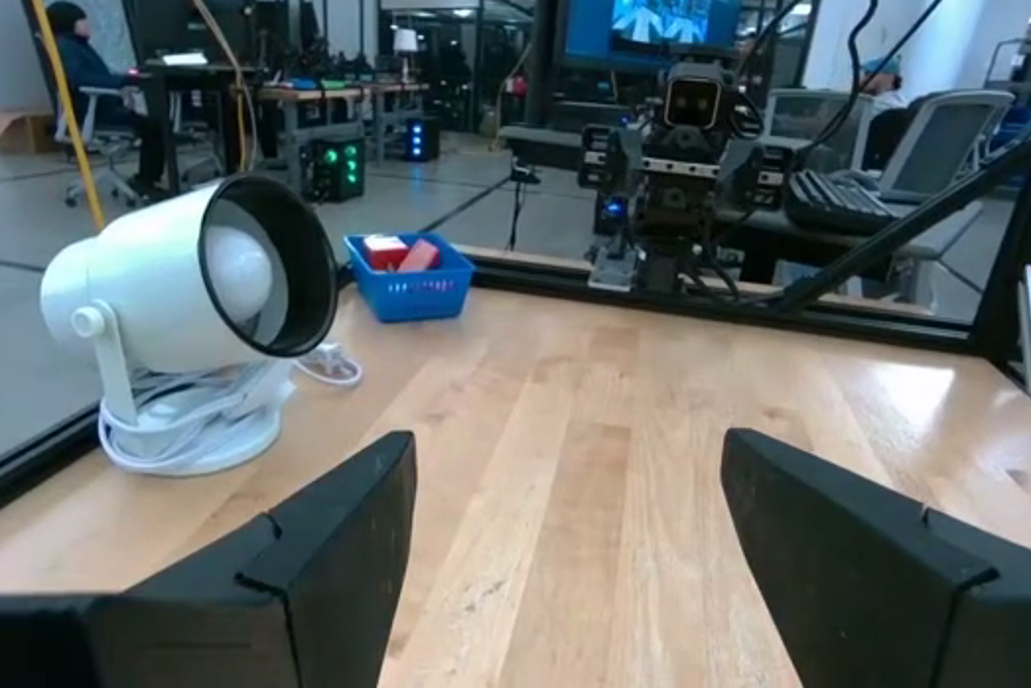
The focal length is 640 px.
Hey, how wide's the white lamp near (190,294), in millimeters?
It measures about 147 millimeters.
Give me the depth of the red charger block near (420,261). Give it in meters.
Its depth is about 0.70 meters.
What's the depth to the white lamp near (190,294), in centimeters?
The camera is 33 centimeters from the white lamp near (190,294).
